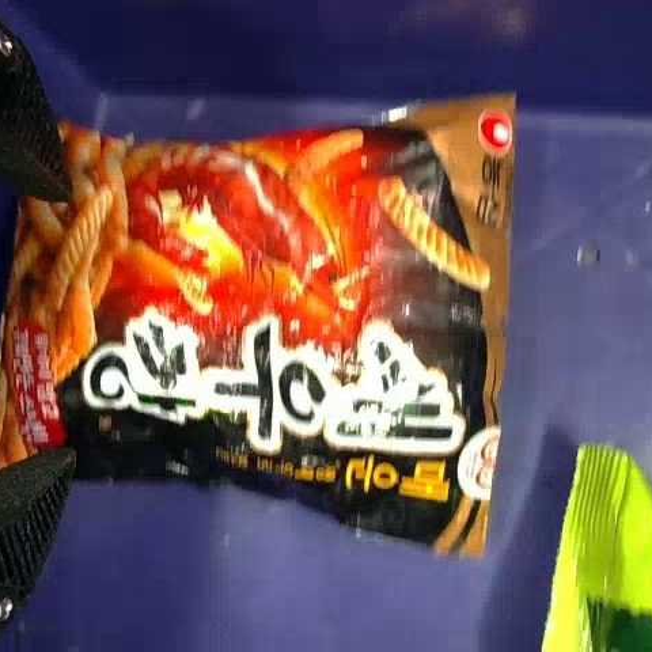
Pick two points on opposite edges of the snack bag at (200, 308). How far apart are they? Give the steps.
Actual span ≈ 19.3 cm
Edge pixels: (7, 296), (504, 327)
Apparent span = √((504 - 7)² + (327 - 296)²) = 498 px
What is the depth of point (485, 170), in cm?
19.0
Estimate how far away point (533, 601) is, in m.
0.200
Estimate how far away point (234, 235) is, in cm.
19.4
